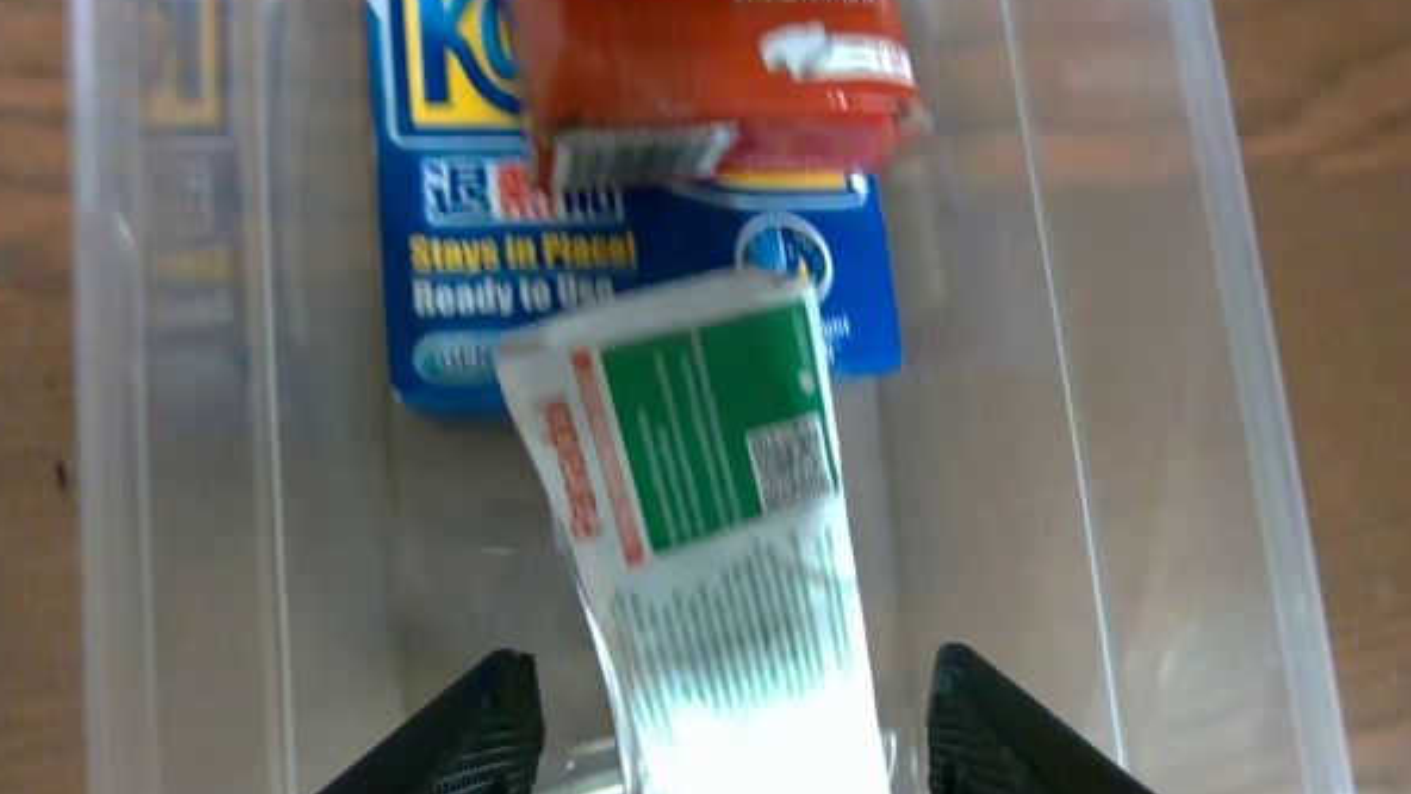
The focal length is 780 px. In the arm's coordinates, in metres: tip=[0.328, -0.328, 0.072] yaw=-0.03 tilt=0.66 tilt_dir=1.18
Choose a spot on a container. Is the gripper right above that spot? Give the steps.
Container: pixel (320, 551)
Going straight down, the gripper lands at: (668, 660)
Gap right in the image ≈ -0.062 m
Gap up in the image ≈ 0.015 m
Image right, in the arm's axes = (cos(yaw), sin(yaw)) = (cos(-0.03), sin(-0.03)) = (1.000, -0.030)
Image up, in the arm's axes = (-sin(yaw), cos(yaw)) = (0.030, 1.000)
Move = gap right · image right + gap up · image up = -0.062 · (1.000, -0.030) + 0.015 · (0.030, 1.000) = (-0.062, 0.017) m
Target = tip + move = (0.328, -0.328) + (-0.062, 0.017) = (0.266, -0.311) m
Distance to move = √((-0.062)² + 0.017²) = 0.064 m
Lined up (within 0.02 m)? 0.064 ≥ 0.02, so no
